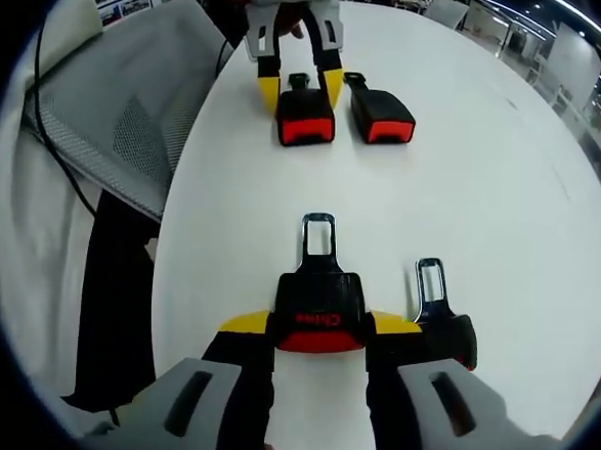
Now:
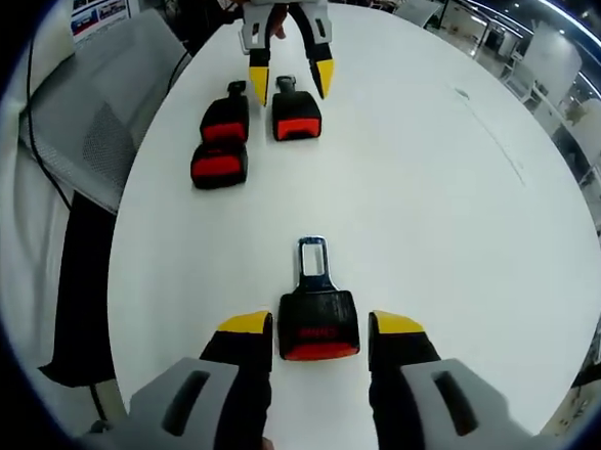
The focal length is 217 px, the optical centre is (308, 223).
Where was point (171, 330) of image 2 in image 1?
hidden
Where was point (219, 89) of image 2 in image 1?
hidden
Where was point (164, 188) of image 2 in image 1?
[230, 194]
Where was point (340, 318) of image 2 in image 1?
moved
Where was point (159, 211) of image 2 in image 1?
[226, 223]
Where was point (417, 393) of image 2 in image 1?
on the gripper
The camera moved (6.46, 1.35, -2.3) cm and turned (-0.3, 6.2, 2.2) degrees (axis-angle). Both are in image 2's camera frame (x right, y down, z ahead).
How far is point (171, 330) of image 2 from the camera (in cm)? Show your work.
Match in image 1: hidden, so can't triangulate
Depth by eye ~ 12.7 cm
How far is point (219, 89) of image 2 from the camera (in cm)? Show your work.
Match in image 1: hidden, so can't triangulate
Depth by eye ~ 27.7 cm
